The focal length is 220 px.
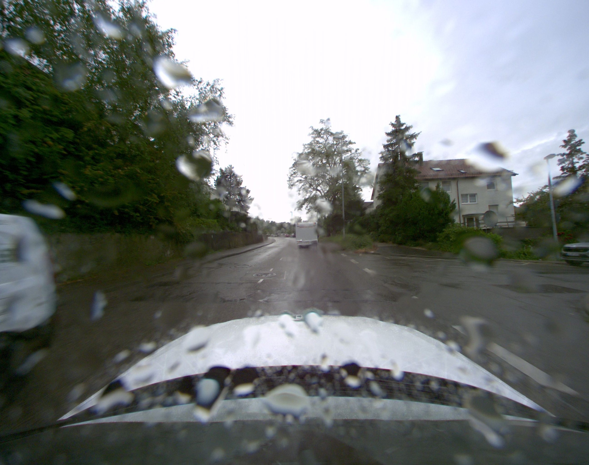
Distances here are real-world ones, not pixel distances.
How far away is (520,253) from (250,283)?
616 inches

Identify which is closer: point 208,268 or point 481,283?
point 481,283

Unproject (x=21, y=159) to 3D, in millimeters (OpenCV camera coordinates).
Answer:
(-7039, -1793, 5588)

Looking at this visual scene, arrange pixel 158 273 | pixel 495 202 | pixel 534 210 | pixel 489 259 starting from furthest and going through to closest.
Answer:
pixel 495 202
pixel 534 210
pixel 489 259
pixel 158 273

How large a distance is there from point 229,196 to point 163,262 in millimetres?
17537

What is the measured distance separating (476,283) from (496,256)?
936cm

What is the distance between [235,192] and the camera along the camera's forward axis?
28688 mm

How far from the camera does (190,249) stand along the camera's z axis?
556 inches

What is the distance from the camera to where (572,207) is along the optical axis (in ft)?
44.8

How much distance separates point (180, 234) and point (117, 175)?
5977 millimetres

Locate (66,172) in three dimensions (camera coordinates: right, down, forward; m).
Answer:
(-7.18, -1.80, 6.83)

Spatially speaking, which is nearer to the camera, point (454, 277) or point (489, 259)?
point (454, 277)

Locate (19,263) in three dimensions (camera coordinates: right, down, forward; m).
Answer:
(-2.69, 0.31, 2.12)

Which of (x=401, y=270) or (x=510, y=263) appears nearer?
(x=401, y=270)

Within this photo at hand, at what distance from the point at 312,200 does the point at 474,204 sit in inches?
778

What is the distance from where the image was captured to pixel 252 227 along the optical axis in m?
32.8

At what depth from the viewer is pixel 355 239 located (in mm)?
17283

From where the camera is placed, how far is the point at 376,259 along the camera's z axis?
1233 centimetres

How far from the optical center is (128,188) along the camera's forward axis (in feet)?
29.6

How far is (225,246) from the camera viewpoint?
2035 centimetres

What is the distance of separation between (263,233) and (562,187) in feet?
143

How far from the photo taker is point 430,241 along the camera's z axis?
1738 centimetres

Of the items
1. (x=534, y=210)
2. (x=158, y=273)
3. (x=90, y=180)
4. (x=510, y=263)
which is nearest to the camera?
(x=90, y=180)
